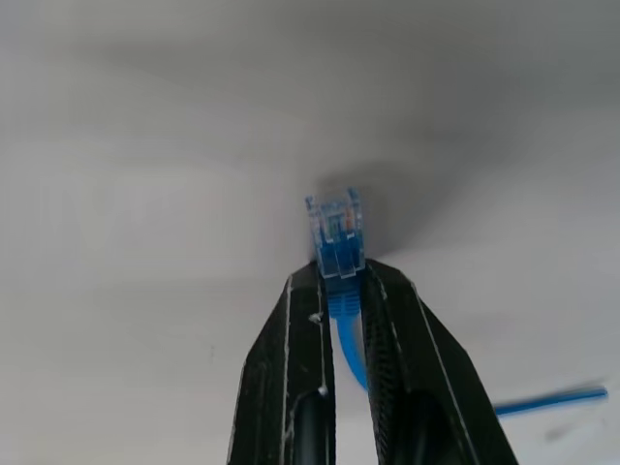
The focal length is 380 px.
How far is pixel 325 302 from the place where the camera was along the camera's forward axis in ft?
0.24

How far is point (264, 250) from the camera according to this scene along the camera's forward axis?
10.1 cm

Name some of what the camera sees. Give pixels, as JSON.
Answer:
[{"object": "blue cable", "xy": [347, 321]}, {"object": "clear plug", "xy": [334, 225]}]

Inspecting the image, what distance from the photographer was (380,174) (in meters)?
0.09

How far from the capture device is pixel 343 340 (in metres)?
0.11

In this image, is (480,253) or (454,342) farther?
(480,253)

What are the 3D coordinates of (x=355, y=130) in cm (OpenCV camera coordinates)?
(1.1, -2.3, 8.6)

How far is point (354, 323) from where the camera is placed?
0.331 ft

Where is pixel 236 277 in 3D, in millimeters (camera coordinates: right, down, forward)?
(-18, 12, 104)

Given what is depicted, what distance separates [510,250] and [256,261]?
74 millimetres

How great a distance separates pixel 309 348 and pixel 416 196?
5.2 cm

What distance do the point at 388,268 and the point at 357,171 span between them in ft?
0.08

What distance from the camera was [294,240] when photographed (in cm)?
10.1

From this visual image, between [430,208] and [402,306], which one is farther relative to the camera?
[430,208]

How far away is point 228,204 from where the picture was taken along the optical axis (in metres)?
0.09

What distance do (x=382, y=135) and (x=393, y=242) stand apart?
31mm

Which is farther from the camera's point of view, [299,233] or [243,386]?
[299,233]

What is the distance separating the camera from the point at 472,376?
63 mm
